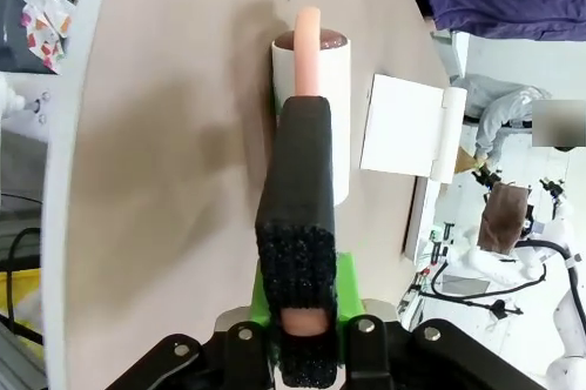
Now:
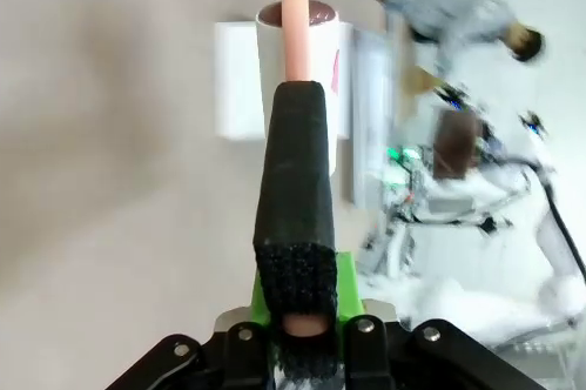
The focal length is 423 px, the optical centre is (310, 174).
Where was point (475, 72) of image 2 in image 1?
[512, 157]
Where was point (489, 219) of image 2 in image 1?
[500, 300]
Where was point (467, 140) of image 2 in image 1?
[516, 215]
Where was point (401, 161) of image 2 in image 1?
[431, 235]
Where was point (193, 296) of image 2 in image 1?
hidden
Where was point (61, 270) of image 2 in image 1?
hidden
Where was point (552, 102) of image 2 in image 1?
[576, 197]
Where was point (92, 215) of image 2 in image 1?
hidden
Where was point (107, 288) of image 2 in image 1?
hidden
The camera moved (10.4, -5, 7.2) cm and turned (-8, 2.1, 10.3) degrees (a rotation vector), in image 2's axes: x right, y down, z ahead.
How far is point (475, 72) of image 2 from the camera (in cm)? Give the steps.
Same point in image 1: (512, 157)
Lens distortion: too large to triangulate
Estimated depth ≈ 366.6 cm
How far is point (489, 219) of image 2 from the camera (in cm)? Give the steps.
Same point in image 1: (500, 300)
Lens distortion: too large to triangulate
Estimated depth ≈ 269.2 cm
